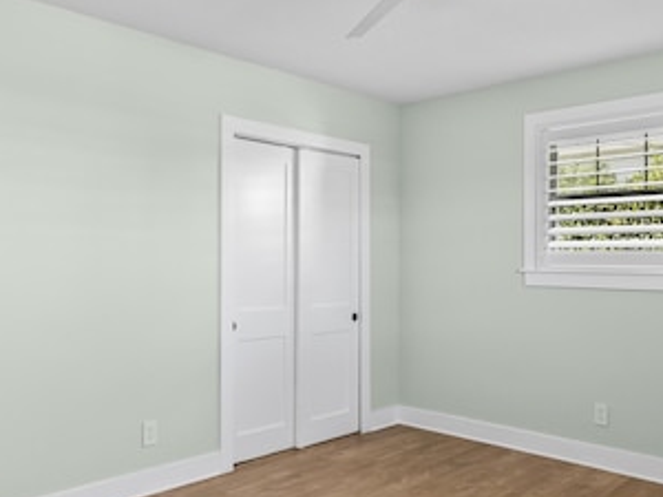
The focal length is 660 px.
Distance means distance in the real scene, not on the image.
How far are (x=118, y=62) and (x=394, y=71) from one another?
1804mm

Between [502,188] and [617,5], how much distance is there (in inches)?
64.7

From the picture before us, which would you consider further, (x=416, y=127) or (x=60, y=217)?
(x=416, y=127)

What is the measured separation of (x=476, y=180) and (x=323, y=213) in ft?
3.76

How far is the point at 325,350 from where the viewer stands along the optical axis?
4.80m

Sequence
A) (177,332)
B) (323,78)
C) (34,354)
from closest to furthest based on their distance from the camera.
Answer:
(34,354) → (177,332) → (323,78)

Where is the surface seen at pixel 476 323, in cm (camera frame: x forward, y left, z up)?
(485, -106, -55)

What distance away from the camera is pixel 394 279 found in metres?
5.31

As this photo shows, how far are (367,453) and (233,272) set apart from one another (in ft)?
5.09

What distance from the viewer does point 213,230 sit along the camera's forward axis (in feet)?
13.1

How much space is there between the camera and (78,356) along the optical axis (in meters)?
3.35

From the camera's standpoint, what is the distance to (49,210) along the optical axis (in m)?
3.24

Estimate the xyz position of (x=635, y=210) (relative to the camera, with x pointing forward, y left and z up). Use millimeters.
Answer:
(4101, -1870, 235)

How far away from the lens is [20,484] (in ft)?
10.3

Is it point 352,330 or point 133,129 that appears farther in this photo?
point 352,330

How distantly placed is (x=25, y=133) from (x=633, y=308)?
3588mm

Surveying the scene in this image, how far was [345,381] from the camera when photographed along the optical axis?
4933 mm

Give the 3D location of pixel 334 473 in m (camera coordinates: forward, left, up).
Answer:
(4.05, -0.02, -1.38)

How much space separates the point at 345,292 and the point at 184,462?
175 cm

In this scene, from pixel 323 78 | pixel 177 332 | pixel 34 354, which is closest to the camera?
pixel 34 354

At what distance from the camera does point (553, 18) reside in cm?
343

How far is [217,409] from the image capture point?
157 inches
